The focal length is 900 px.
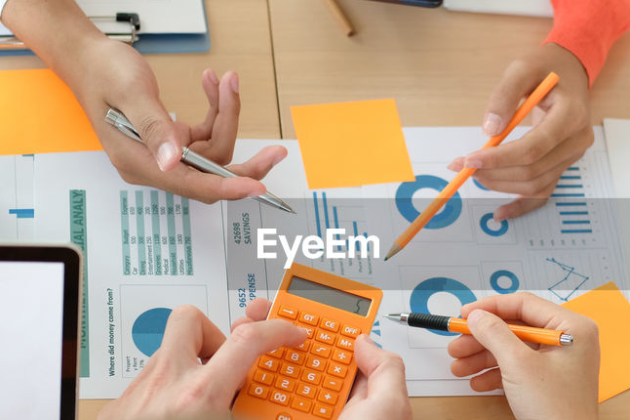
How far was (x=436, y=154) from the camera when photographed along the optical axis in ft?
3.11

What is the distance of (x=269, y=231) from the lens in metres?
0.89

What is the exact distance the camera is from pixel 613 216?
0.93m

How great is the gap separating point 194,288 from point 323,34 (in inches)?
13.3

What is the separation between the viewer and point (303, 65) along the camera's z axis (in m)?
0.99

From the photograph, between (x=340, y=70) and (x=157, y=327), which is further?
(x=340, y=70)

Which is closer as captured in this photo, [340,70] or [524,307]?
[524,307]

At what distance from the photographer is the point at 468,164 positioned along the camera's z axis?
2.91ft

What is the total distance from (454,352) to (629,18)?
469 mm

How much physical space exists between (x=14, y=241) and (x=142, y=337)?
0.76 feet

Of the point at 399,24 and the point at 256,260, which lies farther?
the point at 399,24

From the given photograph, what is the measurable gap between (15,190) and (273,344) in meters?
0.33

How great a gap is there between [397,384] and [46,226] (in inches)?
14.6

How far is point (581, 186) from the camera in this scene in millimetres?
949

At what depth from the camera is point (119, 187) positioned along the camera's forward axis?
0.90m

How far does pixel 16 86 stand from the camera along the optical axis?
3.12ft

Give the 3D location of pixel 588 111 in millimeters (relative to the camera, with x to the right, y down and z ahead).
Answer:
(297, -107, 959)

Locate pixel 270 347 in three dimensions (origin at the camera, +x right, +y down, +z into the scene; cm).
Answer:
(-3, 11, 70)

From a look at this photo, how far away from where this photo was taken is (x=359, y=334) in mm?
796

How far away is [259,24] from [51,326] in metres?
0.49

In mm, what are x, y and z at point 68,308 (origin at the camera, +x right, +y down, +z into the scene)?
(-164, 66, 626)
